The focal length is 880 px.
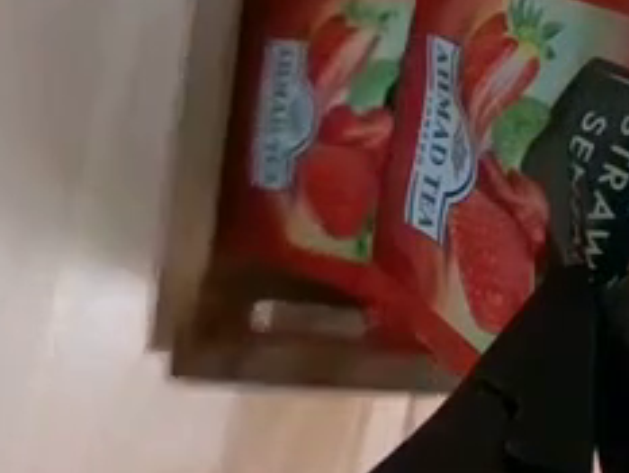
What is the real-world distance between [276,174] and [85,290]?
0.071m

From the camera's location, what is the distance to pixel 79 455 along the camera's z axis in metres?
0.230

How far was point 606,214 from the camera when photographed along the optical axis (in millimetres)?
105

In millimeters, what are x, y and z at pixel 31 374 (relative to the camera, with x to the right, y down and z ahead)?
(-63, 31, 226)

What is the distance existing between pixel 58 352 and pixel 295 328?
7.8 cm

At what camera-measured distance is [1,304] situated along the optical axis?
8.74 inches

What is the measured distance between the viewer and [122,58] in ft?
0.700

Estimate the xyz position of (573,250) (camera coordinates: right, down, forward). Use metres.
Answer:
(0.033, 0.002, 0.108)

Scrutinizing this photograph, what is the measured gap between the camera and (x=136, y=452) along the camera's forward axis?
9.10 inches

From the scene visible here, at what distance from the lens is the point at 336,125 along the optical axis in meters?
0.166

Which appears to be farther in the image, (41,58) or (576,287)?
(41,58)

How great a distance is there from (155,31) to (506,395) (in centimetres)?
16.3

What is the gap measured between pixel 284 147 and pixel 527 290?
0.071m

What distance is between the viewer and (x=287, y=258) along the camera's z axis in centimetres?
17.3

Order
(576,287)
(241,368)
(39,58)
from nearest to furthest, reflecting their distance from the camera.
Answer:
(576,287) < (241,368) < (39,58)

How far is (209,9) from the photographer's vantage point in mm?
166

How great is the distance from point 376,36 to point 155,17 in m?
0.070

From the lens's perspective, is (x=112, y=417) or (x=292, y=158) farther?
(x=112, y=417)

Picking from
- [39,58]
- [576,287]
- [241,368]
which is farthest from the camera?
[39,58]

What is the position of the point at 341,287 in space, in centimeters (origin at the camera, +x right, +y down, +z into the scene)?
(0.6, 0.9, 16.9)

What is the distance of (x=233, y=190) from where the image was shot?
0.574 feet

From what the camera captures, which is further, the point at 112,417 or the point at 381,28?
the point at 112,417

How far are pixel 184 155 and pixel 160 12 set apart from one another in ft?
0.185
